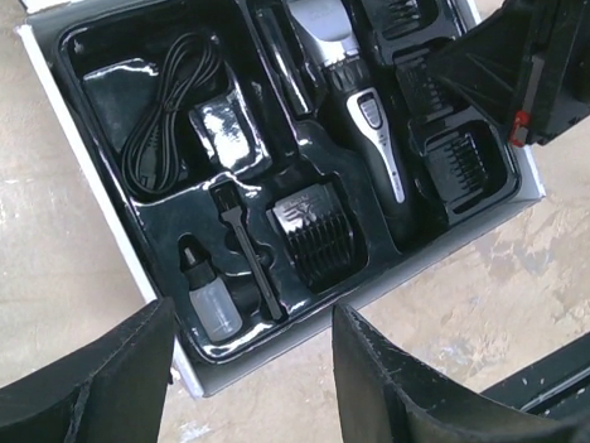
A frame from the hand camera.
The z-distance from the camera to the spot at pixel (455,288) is 390 mm.
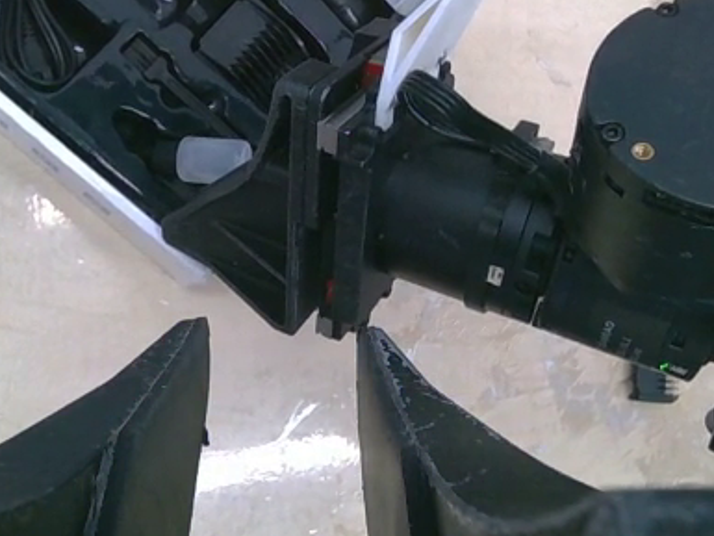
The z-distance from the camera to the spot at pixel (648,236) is 165 mm.
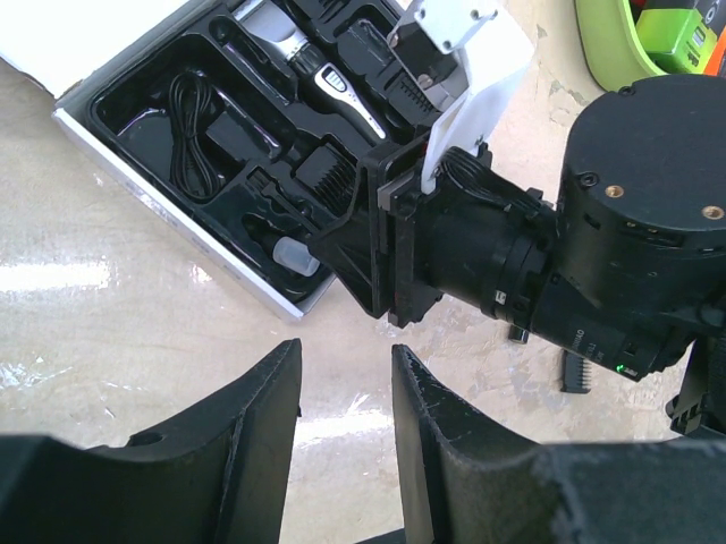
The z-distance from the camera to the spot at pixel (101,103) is 287 mm.
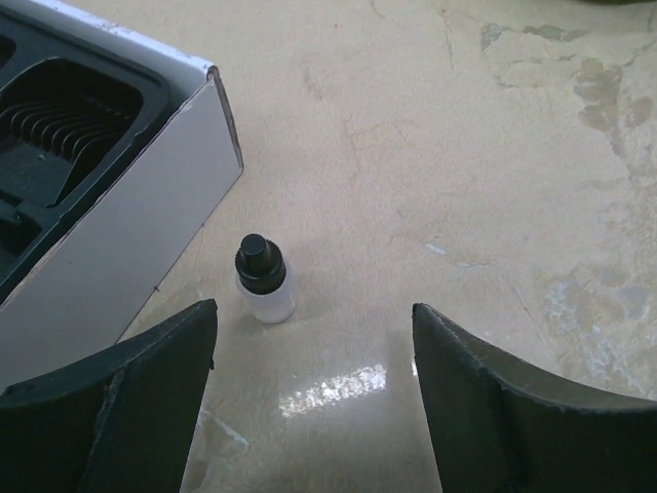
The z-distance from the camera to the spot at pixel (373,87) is 226 mm.
